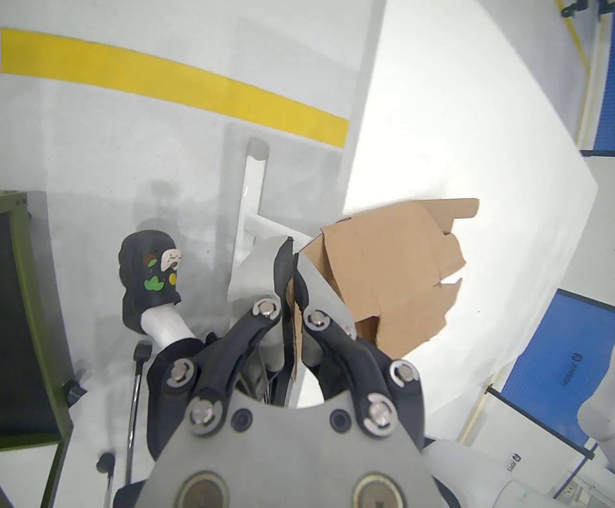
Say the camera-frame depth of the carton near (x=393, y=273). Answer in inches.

7.2

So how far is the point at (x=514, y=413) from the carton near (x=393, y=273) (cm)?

411.2

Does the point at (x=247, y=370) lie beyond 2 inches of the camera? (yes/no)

yes

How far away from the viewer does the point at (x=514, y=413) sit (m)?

2.618

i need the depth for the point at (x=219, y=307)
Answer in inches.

32.0

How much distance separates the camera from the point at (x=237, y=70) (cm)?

62.9

